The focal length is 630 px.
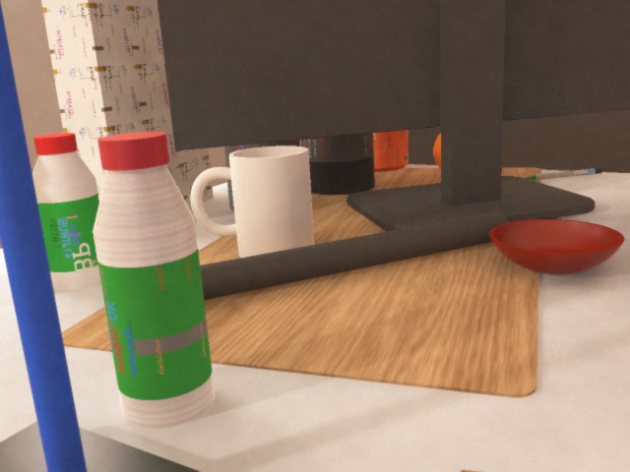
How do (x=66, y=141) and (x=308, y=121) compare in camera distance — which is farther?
(x=308, y=121)

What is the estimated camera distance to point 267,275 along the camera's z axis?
453mm

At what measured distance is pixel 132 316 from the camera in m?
0.28

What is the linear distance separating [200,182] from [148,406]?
271 millimetres

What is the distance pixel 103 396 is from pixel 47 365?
0.12 m

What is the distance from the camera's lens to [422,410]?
0.30m

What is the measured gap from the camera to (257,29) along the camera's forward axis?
1.880ft

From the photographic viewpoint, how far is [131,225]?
0.894 feet

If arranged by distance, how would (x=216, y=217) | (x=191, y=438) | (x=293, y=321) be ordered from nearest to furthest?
(x=191, y=438)
(x=293, y=321)
(x=216, y=217)

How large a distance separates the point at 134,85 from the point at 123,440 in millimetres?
445

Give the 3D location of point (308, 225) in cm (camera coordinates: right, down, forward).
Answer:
(-0.5, -0.9, 53.7)

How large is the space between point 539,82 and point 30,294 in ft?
1.90

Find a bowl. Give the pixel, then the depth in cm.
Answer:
(556, 242), 50.5 cm

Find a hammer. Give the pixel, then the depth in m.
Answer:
(345, 255), 0.476 m

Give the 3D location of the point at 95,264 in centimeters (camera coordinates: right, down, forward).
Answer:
(-17.4, 2.2, 50.1)

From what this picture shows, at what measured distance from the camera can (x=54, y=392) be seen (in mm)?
223

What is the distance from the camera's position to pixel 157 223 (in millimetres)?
275

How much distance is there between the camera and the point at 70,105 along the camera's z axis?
0.62 m

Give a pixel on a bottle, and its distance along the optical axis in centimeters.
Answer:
[67,210], 47.9 centimeters

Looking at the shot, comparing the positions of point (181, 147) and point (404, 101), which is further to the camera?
point (404, 101)
